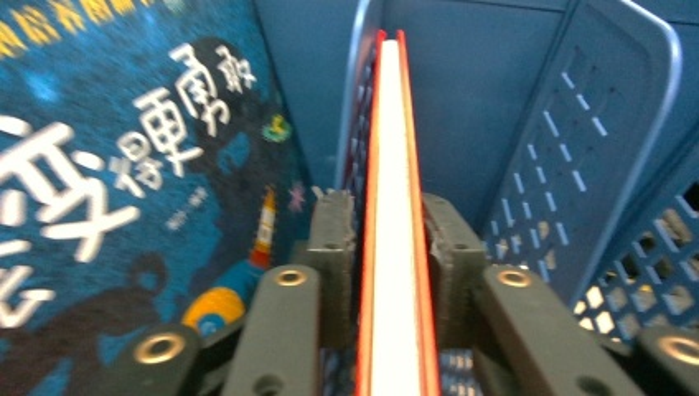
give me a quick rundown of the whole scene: A pair of dark gripper fingers is positioned around a thin upright item with red-orange edges and a pale middle, likely a book seen edge-on. To the left is a dark blue illustrated cover with white Chinese characters, and to the right are blue perforated plastic panels.
I want the one farther from the camera, the spot at pixel (83, 362) or the spot at pixel (206, 207). spot at pixel (206, 207)
Give me the depth of the blue-covered book seen at (124, 165). (in cm) A rough figure will do. Number only. 11
By how much does the camera's distance to the spot at pixel (650, 240) exceed its distance to the spot at pixel (262, 47) (cm)? A rough figure will do. Number only. 3
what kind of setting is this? It looks like the inside of a blue plastic bin or rack with perforated dividers.
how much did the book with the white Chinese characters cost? Can't tell, no price is visible in the photo.
Depth to the spot at pixel (248, 37), please. (in cm) A rough figure will do. Number only. 17
